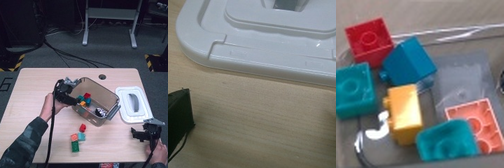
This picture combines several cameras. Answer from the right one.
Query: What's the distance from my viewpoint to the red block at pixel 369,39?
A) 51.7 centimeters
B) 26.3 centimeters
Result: B
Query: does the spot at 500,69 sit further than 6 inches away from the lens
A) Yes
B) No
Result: A
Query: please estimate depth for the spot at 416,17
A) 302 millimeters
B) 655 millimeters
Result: A
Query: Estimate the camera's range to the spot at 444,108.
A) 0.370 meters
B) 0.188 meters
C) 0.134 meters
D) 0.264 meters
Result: D
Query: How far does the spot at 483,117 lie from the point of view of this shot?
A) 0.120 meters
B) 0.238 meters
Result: B
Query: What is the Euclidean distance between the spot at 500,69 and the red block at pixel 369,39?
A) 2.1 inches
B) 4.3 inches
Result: B
